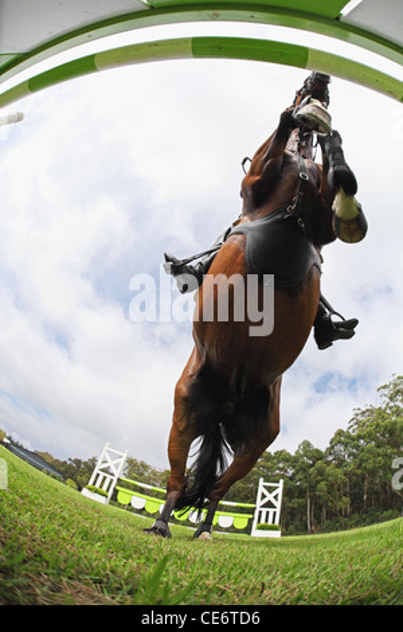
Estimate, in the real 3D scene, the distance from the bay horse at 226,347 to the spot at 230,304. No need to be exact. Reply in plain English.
The Euclidean distance from the bay horse at 226,347 to the spot at 230,304 measures 20 cm.
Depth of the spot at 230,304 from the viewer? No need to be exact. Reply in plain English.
Relative to the camera, the spot at 230,304 sits at a depth of 239 cm.
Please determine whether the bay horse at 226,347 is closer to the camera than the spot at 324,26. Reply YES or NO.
NO
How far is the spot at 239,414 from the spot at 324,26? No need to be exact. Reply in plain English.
The vector from the spot at 239,414 to the spot at 324,26 has a length of 174 cm.
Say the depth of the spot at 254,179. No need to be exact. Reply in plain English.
The depth of the spot at 254,179 is 246 cm.
